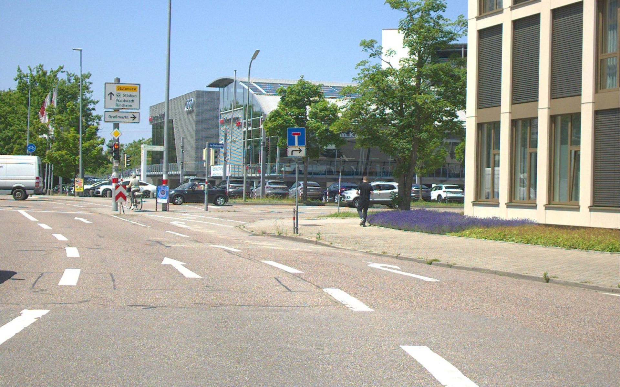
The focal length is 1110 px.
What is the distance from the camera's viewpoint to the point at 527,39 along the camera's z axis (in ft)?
130

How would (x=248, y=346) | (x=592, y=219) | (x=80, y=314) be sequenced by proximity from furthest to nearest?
(x=592, y=219) → (x=80, y=314) → (x=248, y=346)

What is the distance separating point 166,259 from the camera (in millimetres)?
20369

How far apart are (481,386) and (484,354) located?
1.60 m

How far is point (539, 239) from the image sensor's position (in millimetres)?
29760

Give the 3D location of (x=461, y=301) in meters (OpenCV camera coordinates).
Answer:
(1.98, 1.44, 14.25)

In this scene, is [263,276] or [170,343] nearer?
[170,343]

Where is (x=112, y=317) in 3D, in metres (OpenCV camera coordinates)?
(-2.00, 1.30, 11.33)

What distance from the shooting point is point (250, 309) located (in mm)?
12516

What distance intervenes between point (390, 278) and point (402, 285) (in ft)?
4.06

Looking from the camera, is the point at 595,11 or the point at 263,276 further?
the point at 595,11

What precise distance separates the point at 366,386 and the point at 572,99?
2993cm

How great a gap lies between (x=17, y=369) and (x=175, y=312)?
3776 millimetres

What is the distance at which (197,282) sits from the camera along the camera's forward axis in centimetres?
1567

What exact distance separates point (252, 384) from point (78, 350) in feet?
6.50

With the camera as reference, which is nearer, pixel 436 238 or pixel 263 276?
pixel 263 276

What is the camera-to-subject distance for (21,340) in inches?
380

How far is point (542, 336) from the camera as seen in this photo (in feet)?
35.5

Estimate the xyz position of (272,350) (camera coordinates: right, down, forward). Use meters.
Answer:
(-0.30, 1.35, 9.31)

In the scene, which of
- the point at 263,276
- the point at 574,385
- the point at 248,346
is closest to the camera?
the point at 574,385

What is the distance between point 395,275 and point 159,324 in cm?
781

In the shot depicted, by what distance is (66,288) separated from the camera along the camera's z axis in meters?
14.3

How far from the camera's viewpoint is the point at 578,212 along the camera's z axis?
3559cm
